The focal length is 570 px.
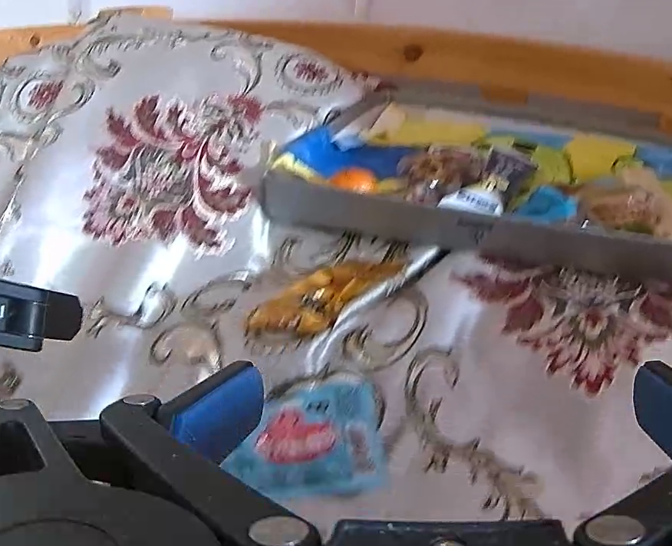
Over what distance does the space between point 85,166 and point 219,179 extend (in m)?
0.11

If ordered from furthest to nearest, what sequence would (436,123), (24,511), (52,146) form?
(436,123) > (52,146) > (24,511)

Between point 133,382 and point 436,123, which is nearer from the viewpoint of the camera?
point 133,382

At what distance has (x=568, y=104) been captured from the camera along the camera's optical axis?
545 mm

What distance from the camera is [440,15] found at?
63.3 centimetres

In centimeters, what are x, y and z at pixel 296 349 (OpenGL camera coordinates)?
(-2.4, -4.4, -33.4)

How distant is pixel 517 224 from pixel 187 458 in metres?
0.32

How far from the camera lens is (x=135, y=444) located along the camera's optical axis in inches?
3.14

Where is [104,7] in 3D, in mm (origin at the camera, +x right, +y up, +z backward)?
(-413, 432, -848)

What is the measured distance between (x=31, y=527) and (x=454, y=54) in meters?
0.61

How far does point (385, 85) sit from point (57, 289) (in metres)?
0.42

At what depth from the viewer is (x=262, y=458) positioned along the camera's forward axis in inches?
11.37

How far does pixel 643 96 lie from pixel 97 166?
52.1cm

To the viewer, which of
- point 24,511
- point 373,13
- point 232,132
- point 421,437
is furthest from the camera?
point 373,13

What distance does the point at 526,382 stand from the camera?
30.8 centimetres

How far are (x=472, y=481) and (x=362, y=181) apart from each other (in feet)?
0.80

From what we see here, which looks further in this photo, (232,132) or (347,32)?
(347,32)

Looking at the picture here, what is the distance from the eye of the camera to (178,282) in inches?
16.35

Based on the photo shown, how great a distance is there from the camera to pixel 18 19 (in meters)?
0.96

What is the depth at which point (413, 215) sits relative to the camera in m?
0.39

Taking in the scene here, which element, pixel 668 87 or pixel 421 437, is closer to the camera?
pixel 421 437

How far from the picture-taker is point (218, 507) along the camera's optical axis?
0.214 feet

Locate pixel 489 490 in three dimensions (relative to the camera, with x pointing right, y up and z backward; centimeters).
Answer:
(7.2, -10.8, -26.2)
